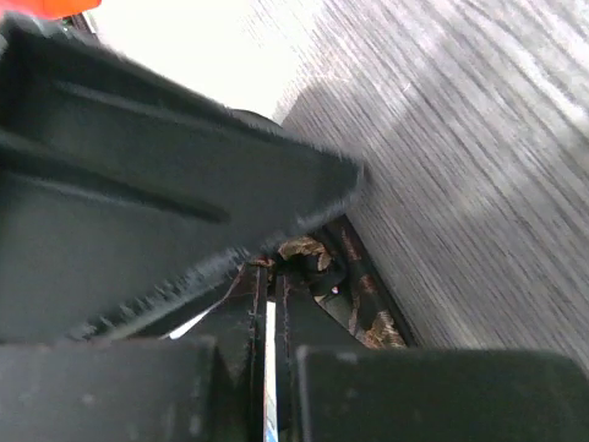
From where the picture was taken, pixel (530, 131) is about 7.6 cm away.
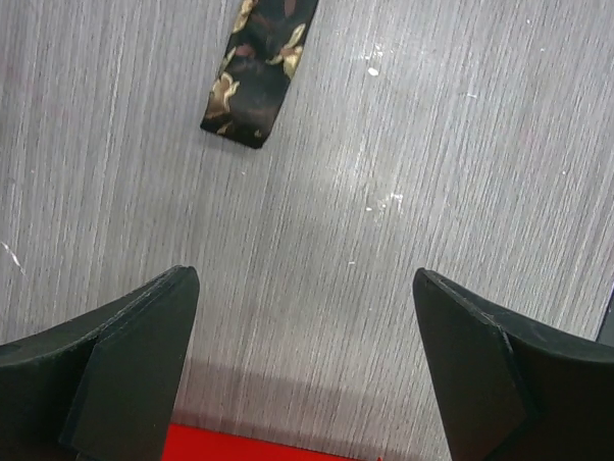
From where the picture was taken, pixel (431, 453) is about 26.9 cm away.
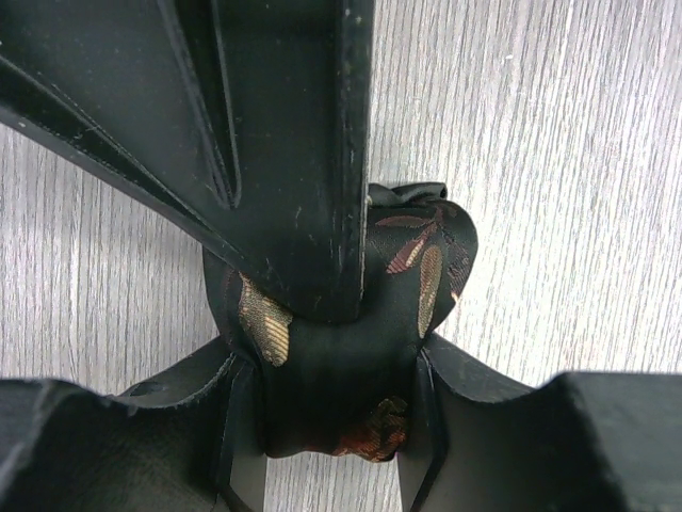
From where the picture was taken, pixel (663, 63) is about 14.9 cm away.
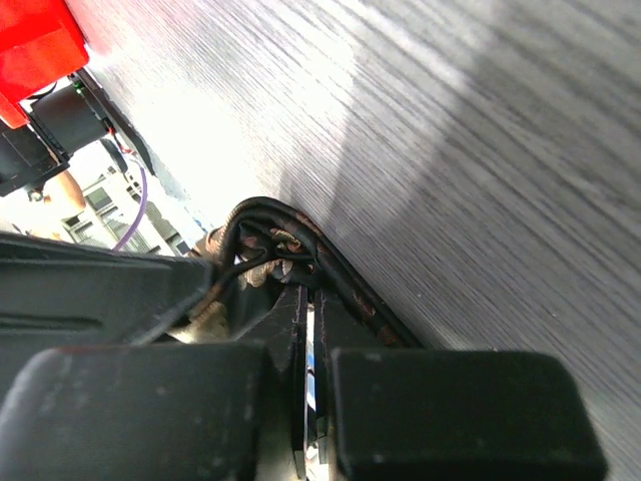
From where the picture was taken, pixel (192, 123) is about 18.3 cm away.
